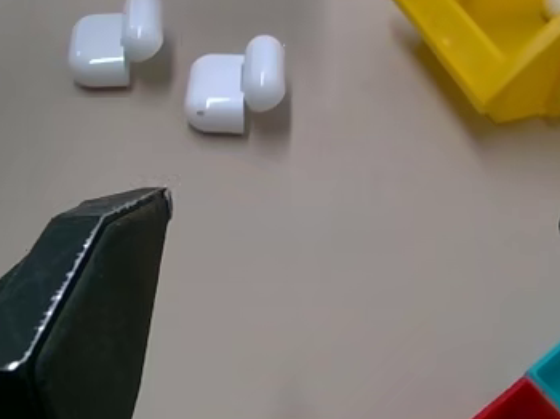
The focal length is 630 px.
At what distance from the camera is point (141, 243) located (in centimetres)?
8.7

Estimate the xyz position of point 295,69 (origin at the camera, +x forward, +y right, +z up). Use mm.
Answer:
(355, 9, 80)

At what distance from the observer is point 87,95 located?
336mm

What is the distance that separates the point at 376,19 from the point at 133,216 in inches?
13.32

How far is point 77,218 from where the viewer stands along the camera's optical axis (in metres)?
0.08

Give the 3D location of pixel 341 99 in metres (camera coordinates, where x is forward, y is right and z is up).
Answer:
(0.341, 0.033, 0.060)

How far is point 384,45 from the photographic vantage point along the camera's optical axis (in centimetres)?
37.3

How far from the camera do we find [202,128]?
31.9 centimetres

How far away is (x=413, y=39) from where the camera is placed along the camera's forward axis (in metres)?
0.38

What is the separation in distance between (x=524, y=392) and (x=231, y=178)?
0.16m

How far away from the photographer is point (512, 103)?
1.047 ft

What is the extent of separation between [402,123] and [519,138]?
2.46 inches

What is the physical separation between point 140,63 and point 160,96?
0.03 m

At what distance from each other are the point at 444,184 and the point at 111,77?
0.586ft

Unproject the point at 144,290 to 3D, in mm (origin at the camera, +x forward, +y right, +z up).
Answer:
(89, -18, -11)

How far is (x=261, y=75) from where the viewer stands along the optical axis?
1.008 ft

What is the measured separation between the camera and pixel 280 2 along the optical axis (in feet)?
1.30

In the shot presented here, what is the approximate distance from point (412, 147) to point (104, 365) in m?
0.27
